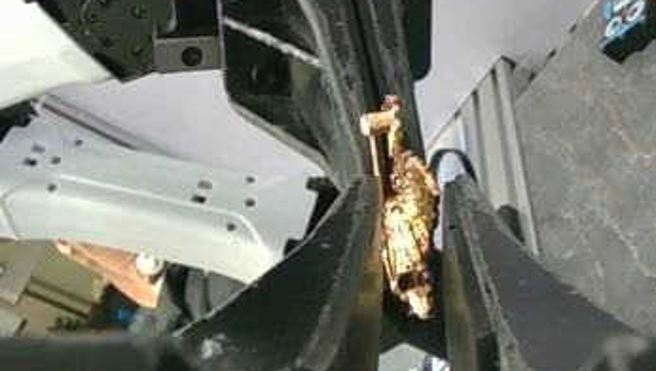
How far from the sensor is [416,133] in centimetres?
16.2

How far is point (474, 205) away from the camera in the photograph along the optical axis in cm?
12.3

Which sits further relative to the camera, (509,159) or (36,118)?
(509,159)

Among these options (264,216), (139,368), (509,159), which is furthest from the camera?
(509,159)

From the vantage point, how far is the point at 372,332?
11.1 centimetres

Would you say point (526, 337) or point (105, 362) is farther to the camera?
point (526, 337)

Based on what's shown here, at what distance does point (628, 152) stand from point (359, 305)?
446 millimetres

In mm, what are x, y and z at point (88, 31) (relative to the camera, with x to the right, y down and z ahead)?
(-98, -65, 348)

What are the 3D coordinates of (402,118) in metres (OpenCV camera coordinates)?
(0.015, -0.013, 0.161)

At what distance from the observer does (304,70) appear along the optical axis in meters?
0.208

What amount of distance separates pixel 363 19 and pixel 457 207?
0.064m

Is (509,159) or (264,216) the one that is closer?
(264,216)

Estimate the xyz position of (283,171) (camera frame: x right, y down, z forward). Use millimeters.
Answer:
(-42, -16, 850)

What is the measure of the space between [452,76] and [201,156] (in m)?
0.265

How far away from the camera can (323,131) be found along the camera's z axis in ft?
0.641

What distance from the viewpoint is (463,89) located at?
785mm

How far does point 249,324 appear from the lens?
8.4 cm

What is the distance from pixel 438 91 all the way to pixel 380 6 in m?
0.627

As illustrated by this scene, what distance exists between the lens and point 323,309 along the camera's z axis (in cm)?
8.8

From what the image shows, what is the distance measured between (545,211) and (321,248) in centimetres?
47.9

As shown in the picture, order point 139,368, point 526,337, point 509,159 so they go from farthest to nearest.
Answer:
1. point 509,159
2. point 526,337
3. point 139,368

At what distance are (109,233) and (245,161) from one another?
35.3 centimetres

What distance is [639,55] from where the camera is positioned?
1.753 ft
